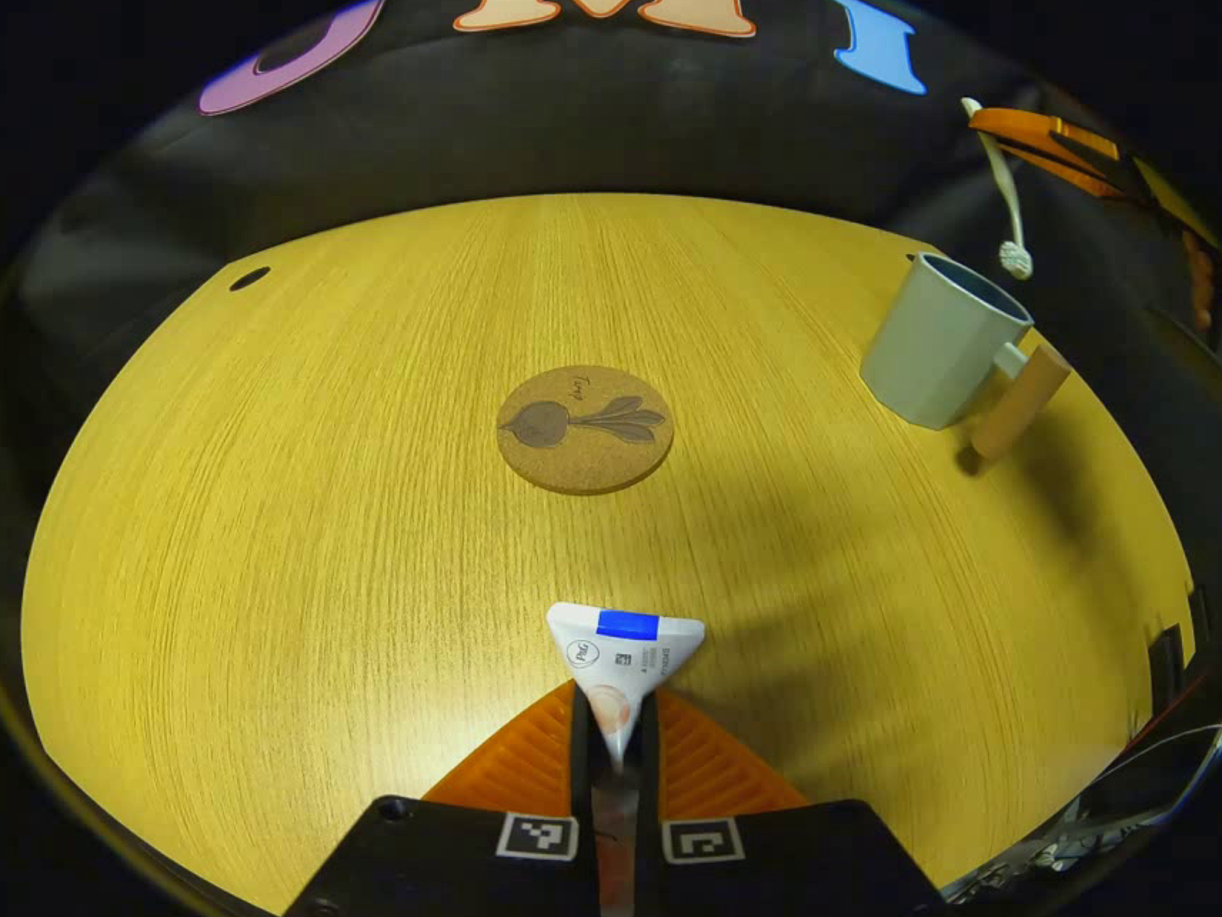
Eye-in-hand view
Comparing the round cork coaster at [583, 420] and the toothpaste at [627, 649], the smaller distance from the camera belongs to the toothpaste.
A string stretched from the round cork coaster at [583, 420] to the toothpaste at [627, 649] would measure 126 millimeters.
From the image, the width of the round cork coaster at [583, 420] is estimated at 83 millimeters.
